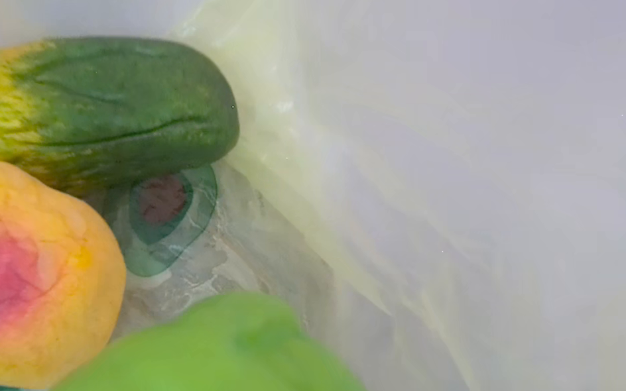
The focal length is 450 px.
more distant of the surface at <304, 228> / the surface at <67, 128>: The surface at <304, 228>.
more distant of the surface at <4, 150> / the surface at <168, 62>: The surface at <168, 62>.
more distant of the surface at <174, 140> / the surface at <272, 210>: The surface at <272, 210>.
the surface at <204, 105> camera distance: 16.0 cm.
the surface at <174, 140> / the surface at <272, 210> distance: 5.4 cm.
